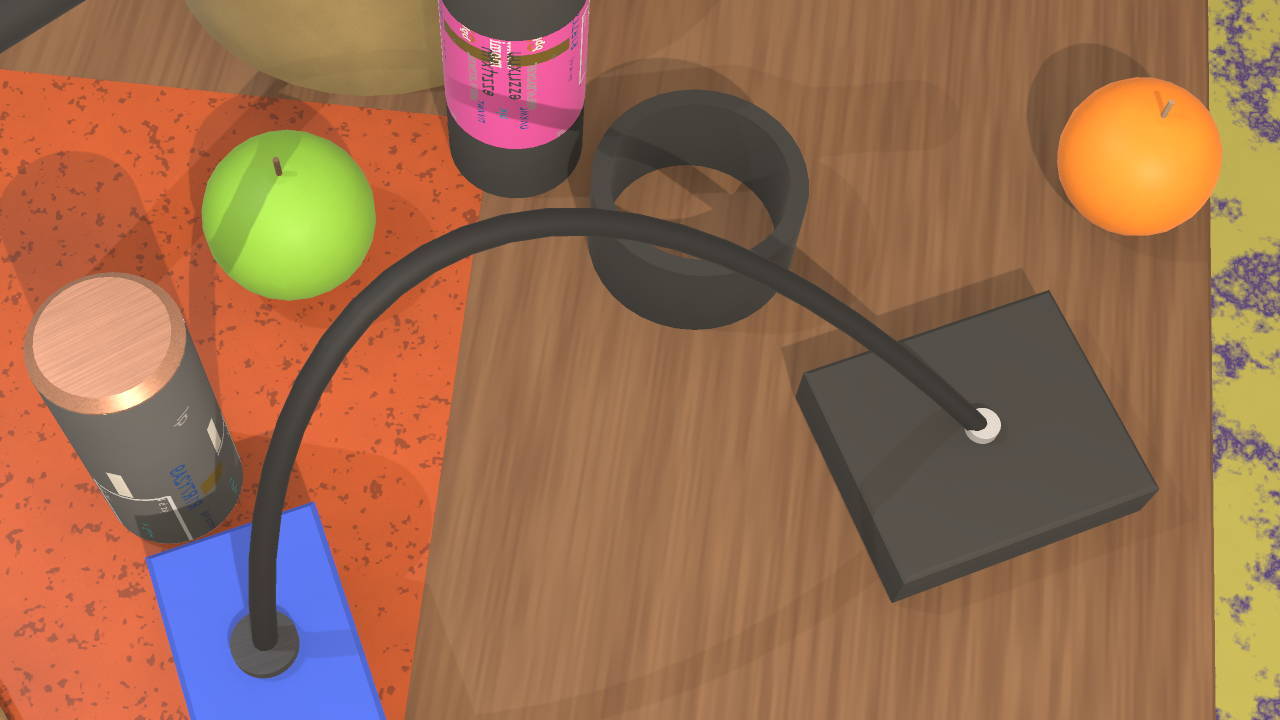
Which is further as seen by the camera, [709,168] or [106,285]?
[709,168]

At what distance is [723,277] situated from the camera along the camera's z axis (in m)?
0.683

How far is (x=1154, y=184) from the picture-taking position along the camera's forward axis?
27.82 inches

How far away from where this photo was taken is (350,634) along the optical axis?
58.7 cm

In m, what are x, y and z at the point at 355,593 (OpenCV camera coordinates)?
(-0.112, 0.092, 0.663)

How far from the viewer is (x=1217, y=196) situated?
180.5cm

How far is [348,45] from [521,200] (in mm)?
100

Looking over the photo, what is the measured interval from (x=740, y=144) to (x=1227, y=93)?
4.267 feet

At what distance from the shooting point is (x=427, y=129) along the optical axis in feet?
2.492

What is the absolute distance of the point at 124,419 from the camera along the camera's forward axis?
1.827ft

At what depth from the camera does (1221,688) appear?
1.565 meters

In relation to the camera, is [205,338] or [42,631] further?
[205,338]

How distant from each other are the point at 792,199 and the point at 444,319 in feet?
0.513

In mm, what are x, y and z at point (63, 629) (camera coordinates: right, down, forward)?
(-223, 104, 650)

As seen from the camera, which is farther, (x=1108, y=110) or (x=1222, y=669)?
(x=1222, y=669)

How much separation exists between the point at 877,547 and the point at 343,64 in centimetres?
31.5

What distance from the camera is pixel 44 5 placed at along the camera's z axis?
62.8cm

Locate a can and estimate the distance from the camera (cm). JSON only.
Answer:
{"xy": [135, 404], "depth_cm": 55.2}
